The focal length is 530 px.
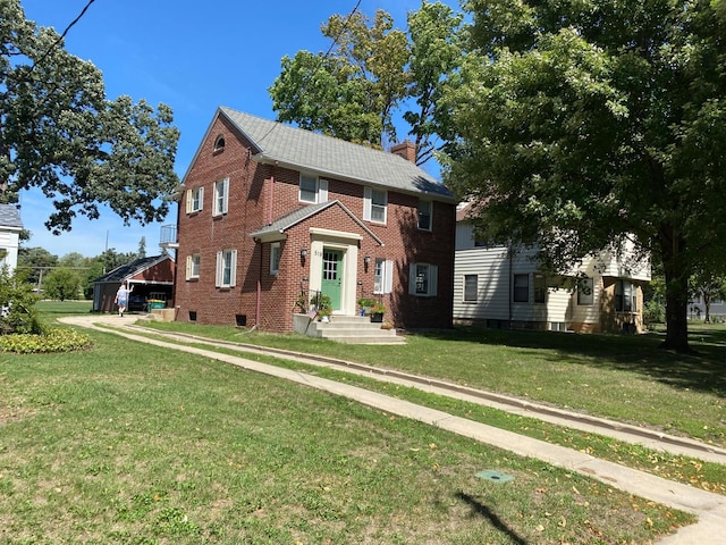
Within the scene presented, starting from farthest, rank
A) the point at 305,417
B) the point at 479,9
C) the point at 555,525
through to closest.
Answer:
the point at 479,9
the point at 305,417
the point at 555,525

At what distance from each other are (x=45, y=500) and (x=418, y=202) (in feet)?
65.4

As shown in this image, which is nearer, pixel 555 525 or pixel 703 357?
pixel 555 525

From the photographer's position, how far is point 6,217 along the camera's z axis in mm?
19703

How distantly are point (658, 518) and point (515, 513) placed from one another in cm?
125

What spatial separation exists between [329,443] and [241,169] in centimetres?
1605

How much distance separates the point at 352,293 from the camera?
18.4 meters

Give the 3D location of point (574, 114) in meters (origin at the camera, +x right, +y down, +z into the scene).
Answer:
(5.59, -4.18, 14.05)

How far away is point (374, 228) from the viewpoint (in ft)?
68.3

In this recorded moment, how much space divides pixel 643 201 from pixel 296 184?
36.6ft

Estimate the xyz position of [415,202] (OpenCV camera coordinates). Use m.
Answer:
(2.23, -2.95, 22.52)

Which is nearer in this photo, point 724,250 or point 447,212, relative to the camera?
point 724,250

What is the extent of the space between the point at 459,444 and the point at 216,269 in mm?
16629

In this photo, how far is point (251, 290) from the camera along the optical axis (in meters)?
18.7

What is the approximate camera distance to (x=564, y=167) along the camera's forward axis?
1437cm

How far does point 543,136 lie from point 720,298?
31.7 m

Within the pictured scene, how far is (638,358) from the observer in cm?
1445

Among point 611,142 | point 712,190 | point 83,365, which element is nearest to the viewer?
point 83,365

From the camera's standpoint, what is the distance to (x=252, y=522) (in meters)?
3.65

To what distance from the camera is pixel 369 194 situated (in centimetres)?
2095

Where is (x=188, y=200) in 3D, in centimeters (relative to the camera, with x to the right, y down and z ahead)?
(-765, -316, 2336)

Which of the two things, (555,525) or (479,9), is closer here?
(555,525)

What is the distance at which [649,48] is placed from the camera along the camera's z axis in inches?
614
